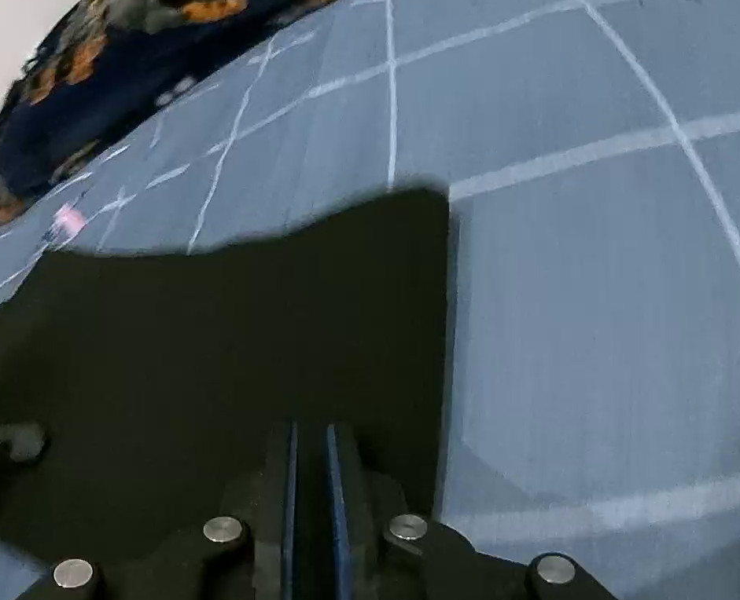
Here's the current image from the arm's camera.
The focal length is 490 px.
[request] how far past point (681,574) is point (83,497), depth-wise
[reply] about 9 cm
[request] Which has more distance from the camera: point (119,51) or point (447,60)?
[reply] point (119,51)
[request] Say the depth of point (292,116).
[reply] about 29 cm
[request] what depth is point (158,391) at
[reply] about 19 cm
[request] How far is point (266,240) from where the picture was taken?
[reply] about 21 cm
